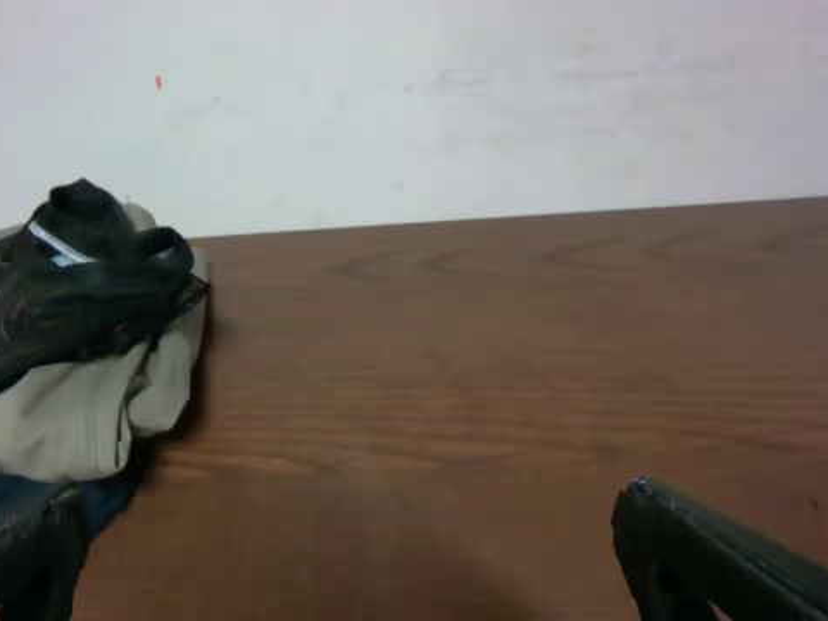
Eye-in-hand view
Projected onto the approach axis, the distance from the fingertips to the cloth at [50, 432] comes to 15 centimeters.
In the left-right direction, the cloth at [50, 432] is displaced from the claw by 15 centimeters to the left.
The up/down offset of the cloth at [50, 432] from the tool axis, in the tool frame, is 10 centimeters down.
